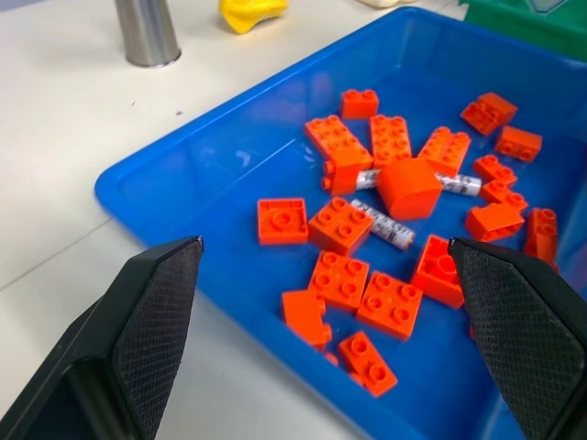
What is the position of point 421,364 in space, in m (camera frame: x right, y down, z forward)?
(0.069, 0.076, 0.191)

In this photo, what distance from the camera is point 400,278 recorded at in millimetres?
227

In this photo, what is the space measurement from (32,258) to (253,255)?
146 mm

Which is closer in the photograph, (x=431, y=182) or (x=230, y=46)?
(x=431, y=182)

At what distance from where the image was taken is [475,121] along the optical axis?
32.2cm

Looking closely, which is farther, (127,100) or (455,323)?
(127,100)

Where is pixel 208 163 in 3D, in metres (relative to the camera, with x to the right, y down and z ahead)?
(-0.056, -0.039, 0.240)

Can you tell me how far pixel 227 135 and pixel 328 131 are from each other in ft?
0.301

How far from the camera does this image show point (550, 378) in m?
0.062

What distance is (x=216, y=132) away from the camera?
0.233 metres

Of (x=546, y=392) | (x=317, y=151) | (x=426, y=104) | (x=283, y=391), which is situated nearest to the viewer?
(x=546, y=392)

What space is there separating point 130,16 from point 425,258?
361 mm

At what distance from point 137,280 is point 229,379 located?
0.452ft

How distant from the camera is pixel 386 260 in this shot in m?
0.235

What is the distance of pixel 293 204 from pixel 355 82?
0.537 ft

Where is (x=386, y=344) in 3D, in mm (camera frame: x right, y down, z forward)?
(52, 68, 198)

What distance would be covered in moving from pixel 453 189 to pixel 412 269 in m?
0.080

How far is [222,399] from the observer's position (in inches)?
7.20

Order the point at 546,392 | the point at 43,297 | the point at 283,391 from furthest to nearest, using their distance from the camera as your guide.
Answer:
the point at 43,297 > the point at 283,391 > the point at 546,392

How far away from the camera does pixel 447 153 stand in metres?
0.271

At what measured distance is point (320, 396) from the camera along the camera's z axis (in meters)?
0.133

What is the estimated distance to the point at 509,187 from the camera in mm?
276

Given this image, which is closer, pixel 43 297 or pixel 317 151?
pixel 43 297
